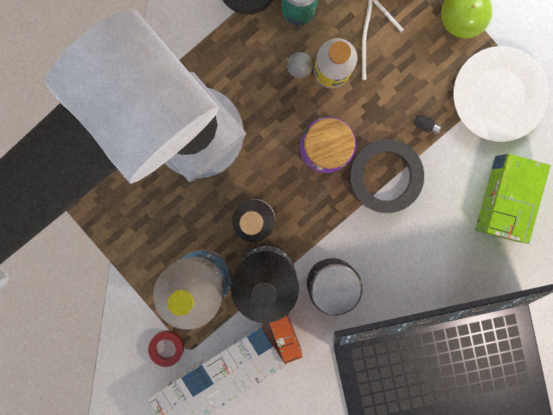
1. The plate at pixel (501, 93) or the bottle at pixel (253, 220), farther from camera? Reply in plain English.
Of the plate at pixel (501, 93) and the bottle at pixel (253, 220), the camera is farther from the plate.
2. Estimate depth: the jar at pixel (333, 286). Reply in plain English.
The scene depth at the jar at pixel (333, 286) is 117cm.
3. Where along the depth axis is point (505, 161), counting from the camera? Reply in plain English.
In camera coordinates, point (505, 161) has a depth of 120cm.
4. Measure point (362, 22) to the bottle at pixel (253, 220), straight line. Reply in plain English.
Measured in 3D, the distance from point (362, 22) to the bottle at pixel (253, 220) is 42cm.
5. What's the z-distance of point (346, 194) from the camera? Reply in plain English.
The distance from the camera to point (346, 194) is 127cm.
